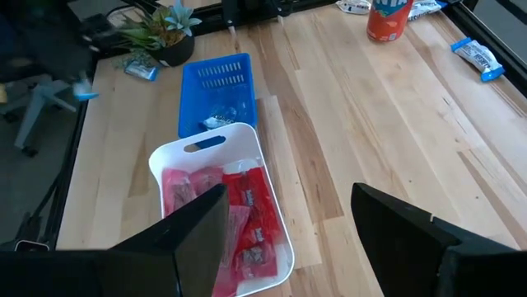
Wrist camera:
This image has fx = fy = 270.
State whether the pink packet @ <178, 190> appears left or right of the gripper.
Left
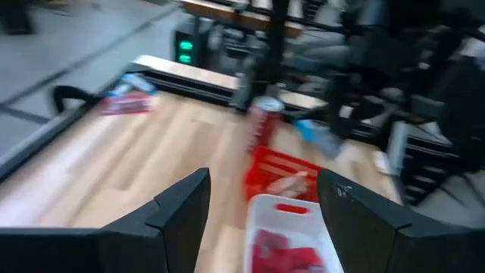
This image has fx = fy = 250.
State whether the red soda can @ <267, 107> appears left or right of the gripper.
Right
